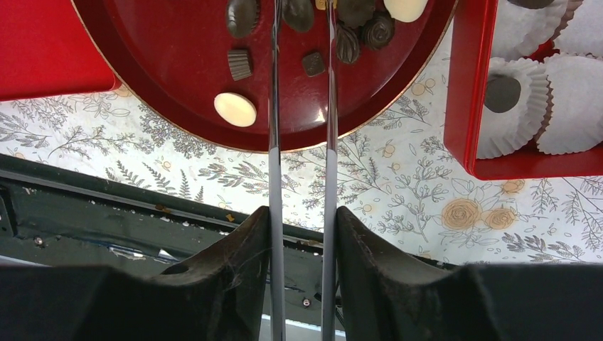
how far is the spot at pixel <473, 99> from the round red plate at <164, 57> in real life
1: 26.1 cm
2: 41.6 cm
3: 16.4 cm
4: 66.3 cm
1
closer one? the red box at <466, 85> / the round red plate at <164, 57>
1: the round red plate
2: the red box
2
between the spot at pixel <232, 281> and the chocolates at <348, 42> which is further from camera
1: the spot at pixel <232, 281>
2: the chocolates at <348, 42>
2
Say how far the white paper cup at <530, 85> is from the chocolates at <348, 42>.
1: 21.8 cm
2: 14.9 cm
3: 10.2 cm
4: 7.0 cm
2
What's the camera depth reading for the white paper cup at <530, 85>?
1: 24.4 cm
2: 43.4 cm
1
